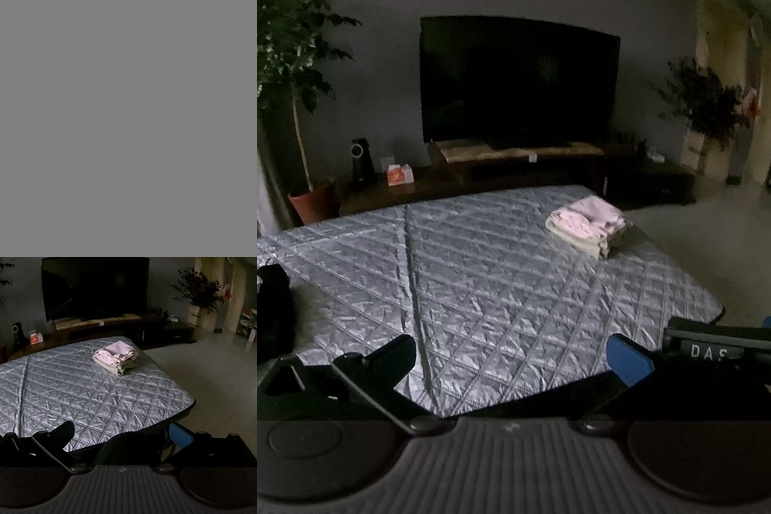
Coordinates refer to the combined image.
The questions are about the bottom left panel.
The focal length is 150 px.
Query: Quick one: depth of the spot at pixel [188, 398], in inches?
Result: The depth is 21.1 in.
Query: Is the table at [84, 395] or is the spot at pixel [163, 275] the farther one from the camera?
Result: It's the spot at pixel [163, 275].
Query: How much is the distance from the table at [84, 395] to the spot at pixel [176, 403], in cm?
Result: Close to 33.1 cm.
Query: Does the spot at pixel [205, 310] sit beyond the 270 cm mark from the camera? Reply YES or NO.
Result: NO
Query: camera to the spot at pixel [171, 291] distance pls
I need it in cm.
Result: 177.0 cm.
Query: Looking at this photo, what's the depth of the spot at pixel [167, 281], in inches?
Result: 64.8 in.
